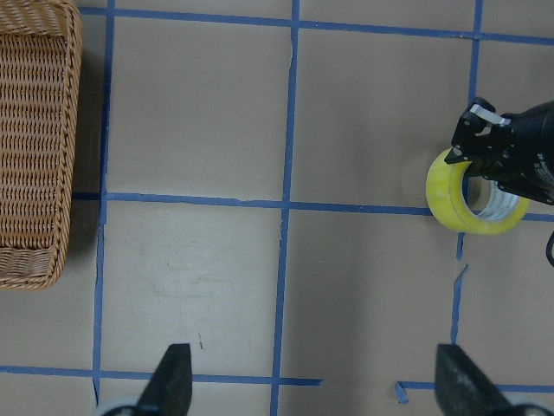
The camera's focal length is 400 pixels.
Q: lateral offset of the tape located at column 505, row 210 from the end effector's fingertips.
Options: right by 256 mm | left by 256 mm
right by 256 mm
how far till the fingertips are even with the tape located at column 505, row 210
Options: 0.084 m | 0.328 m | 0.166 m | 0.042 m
0.328 m
